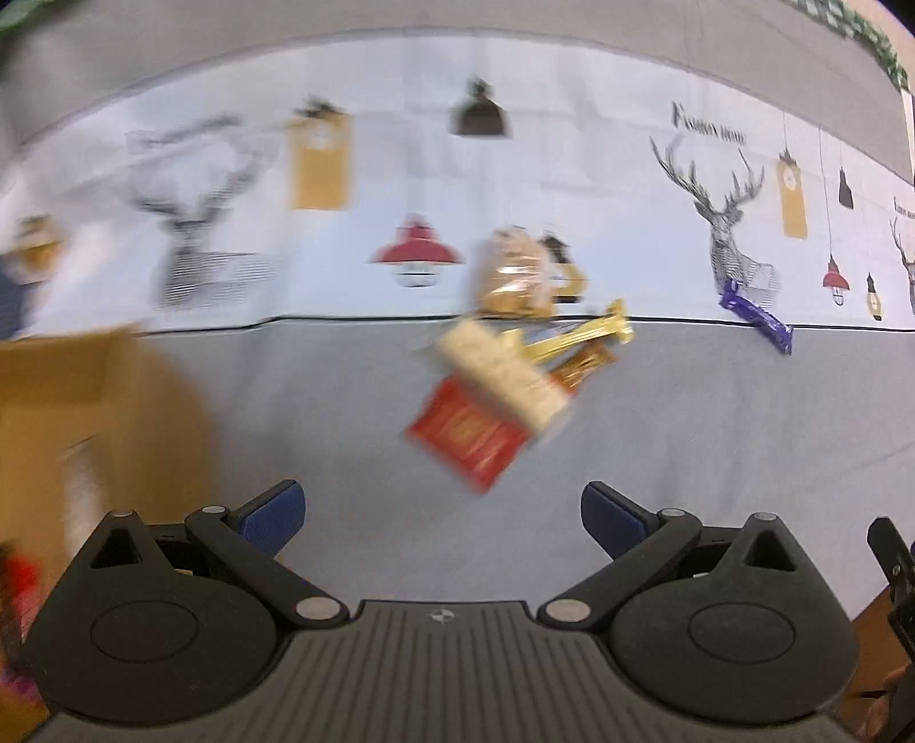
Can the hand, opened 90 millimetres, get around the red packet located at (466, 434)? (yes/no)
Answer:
Yes.
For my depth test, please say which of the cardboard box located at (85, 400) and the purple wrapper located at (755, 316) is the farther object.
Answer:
The purple wrapper is more distant.
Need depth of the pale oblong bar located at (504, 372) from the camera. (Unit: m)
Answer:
About 0.328 metres.
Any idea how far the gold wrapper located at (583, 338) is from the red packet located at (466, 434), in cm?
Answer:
Roughly 12.9 centimetres in a straight line.
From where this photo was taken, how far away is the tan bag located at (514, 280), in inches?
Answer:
The depth is 13.9 inches.
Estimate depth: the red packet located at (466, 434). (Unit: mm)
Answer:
Approximately 321 millimetres.
